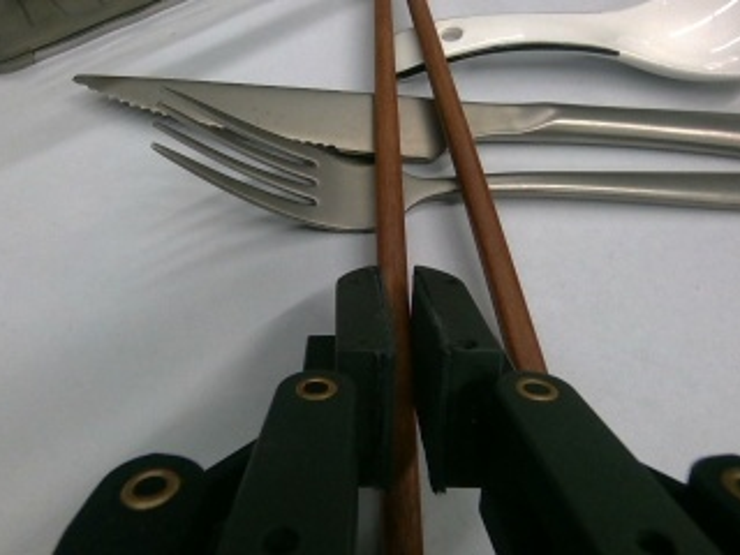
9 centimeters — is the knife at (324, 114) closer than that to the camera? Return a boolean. False
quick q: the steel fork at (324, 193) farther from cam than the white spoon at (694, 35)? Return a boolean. False
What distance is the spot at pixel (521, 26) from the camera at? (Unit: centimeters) Close to 14.6 centimeters.
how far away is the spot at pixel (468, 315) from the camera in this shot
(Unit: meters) About 0.084 meters.
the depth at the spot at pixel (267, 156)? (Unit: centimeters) 12.6 centimeters or so.
